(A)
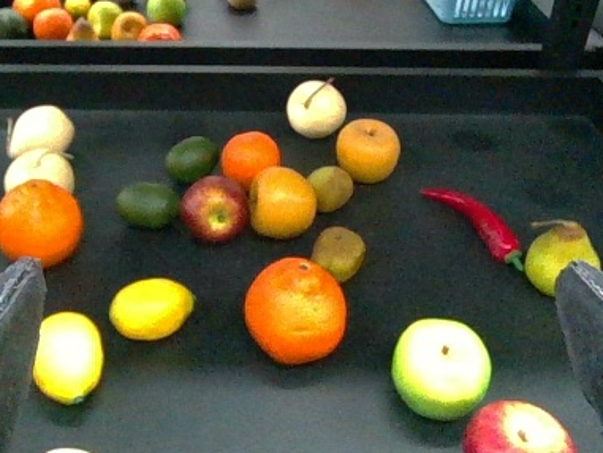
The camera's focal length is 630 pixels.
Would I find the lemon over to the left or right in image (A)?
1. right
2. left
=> 2
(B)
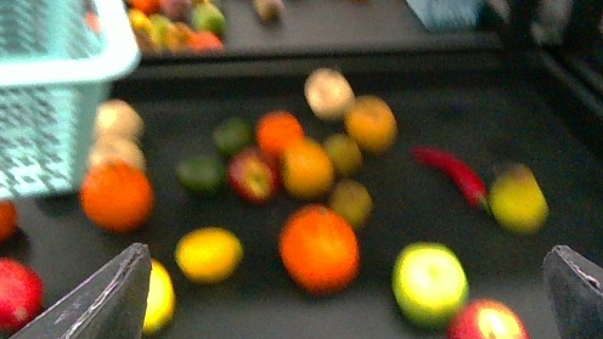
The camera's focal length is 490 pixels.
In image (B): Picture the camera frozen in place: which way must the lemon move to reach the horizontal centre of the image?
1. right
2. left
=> 1
